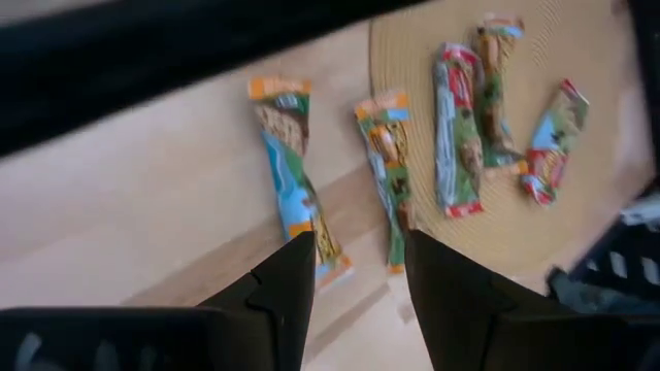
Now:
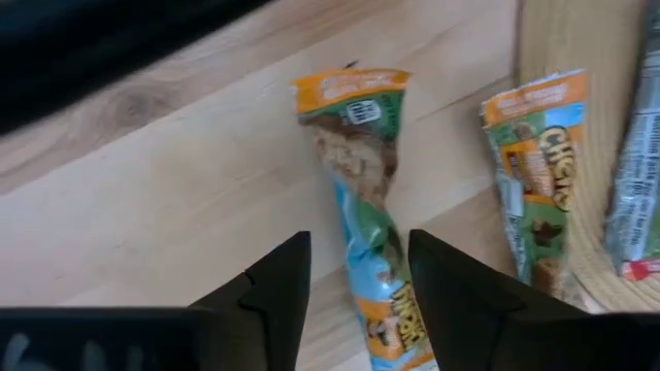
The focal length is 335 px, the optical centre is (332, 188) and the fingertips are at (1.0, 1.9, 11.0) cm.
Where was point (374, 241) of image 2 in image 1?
[299, 179]
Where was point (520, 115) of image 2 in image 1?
[375, 113]
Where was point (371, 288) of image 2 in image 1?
[297, 212]
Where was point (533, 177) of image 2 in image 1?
[387, 149]
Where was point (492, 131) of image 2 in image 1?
[361, 123]
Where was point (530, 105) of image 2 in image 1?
[379, 108]
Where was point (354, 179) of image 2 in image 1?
[285, 136]
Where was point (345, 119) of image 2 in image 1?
[278, 103]
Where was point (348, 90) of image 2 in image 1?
[279, 87]
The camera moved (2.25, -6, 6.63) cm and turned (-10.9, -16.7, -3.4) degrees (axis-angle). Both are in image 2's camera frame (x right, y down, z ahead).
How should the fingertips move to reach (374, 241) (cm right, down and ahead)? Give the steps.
Match in image 1: (299, 179)
Lens distortion: small
Corrected for the turn = (299, 179) rotated by (10.9, 16.7, 3.4) degrees = (401, 114)
Parallax in y = 114 - 241 = -127 px
Pixels from centre = 114 - 188 = -74 px
Depth = (focal length * move down - pixels from centre * move ahead) / parallax = (335 * (-6) - (-74) * 6.63) / (-127) = (-2010 - (-490.62)) / (-127) = -1519.38 / (-127) = 12.0 cm
Right of the camera = (x - centre x) * depth / focal length = (374 - 332) * 12.0 / 335 = 1.5 cm
Down from the camera = (y - centre y) * depth / focal length = (241 - 188) * 12.0 / 335 = 1.9 cm
From the fingertips = (right, down, depth) - fingertips = (1.5, 1.9, 12.0) - (1.0, 1.9, 11.0) = (0.5, 0.0, 1.0) cm
Between the fingers? maybe
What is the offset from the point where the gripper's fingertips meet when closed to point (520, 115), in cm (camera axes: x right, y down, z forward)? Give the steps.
Match in image 1: (375, 113)
Lens distortion: small
Corrected for the turn = (375, 113) rotated by (10.9, 16.7, 3.4) degrees = (496, 38)
Parallax in y = 38 - 115 = -77 px
Pixels from centre = 38 - 188 = -150 px
Depth = (focal length * move down - pixels from centre * move ahead) / parallax = (335 * (-6) - (-150) * 6.63) / (-77) = (-2010 - (-994.5)) / (-77) = -1015.5 / (-77) = 13.2 cm
Right of the camera = (x - centre x) * depth / focal length = (520 - 332) * 13.2 / 335 = 7.4 cm
Down from the camera = (y - centre y) * depth / focal length = (115 - 188) * 13.2 / 335 = -2.9 cm
From the fingertips = (right, down, depth) - fingertips = (7.4, -2.9, 13.2) - (1.0, 1.9, 11.0) = (6.4, -4.8, 2.2) cm
Between the fingers? no
